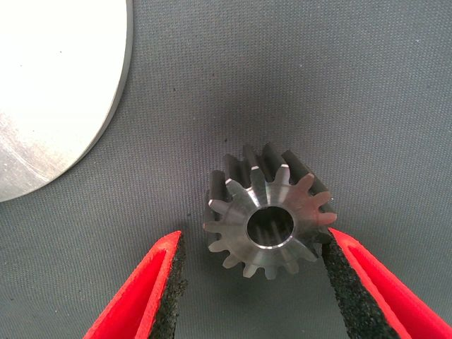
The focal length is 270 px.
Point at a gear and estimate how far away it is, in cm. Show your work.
Position in the image: (250, 224)
Endpoints: (219, 171), (308, 260)
Apparent span = √((308 − 219)² + (260 − 171)²) = 126 px
Actual span ≈ 4.4 cm
Distance from the camera = focal length × actual span ÷ apparent span = 270 × 4.4 ÷ 126 = 9.4 cm
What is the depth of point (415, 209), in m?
0.114
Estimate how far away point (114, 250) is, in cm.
11.5
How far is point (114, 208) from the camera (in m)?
0.108
